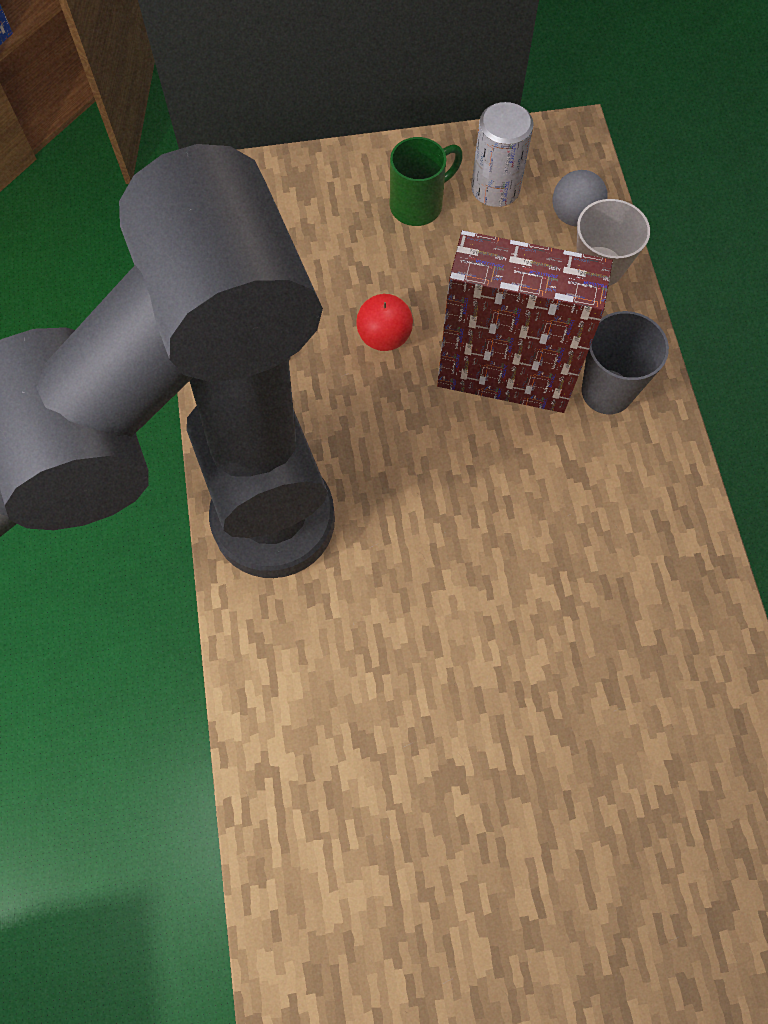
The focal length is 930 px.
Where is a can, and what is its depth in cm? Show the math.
Location: (501, 153)
Edges: (490, 205), (510, 103)
Size in pixels = sqrt((510 - 490)^2 + (205 - 103)^2) = 104 px
Real size ≈ 12.8 cm
Depth = focal length * real size / size in pixels = 930 * 12.8 / 104 = 114.5 cm
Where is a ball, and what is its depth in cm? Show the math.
Location: (577, 194)
Edges: (562, 178), (586, 205)
Size in pixels = sqrt((586 - 562)^2 + (205 - 178)^2) = 36 px
Real size ≈ 4.7 cm
Depth = focal length * real size / size in pixels = 930 * 4.7 / 36 = 121.4 cm
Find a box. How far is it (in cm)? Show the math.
Location: (520, 320)
Edges: (446, 308), (593, 337)
Size in pixels = sqrt((593 - 446)^2 + (337 - 308)^2) = 150 px
Real size ≈ 15.7 cm
Depth = focal length * real size / size in pixels = 930 * 15.7 / 150 = 97.3 cm
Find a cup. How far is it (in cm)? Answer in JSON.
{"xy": [612, 233], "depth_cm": 119.1}
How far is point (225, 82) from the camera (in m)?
1.60
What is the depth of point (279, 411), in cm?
77.5
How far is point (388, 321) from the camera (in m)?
1.10
